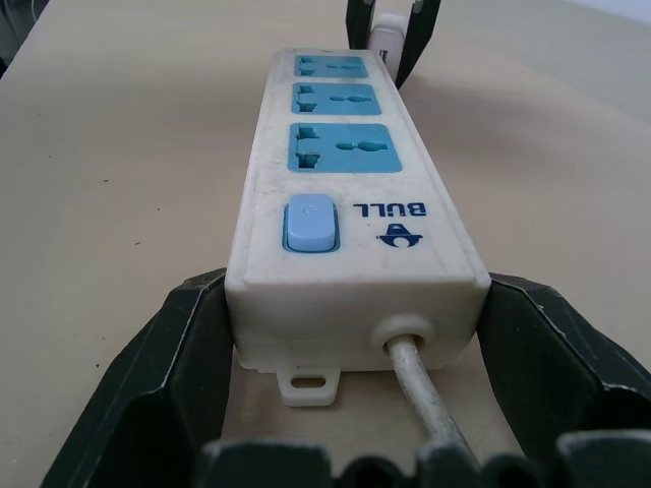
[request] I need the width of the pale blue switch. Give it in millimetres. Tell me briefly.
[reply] Around 10 millimeters, I'd say.
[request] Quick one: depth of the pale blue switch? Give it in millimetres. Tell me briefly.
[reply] Roughly 86 millimeters from the viewpoint.
